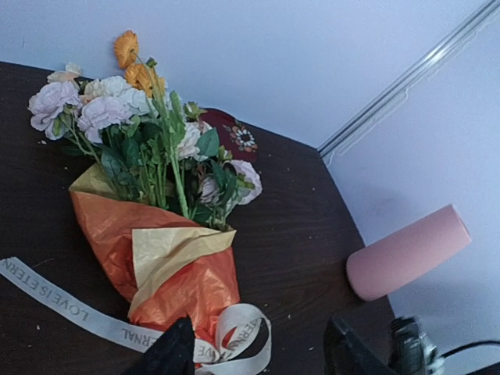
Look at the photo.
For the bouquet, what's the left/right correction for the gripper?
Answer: left 13.6cm
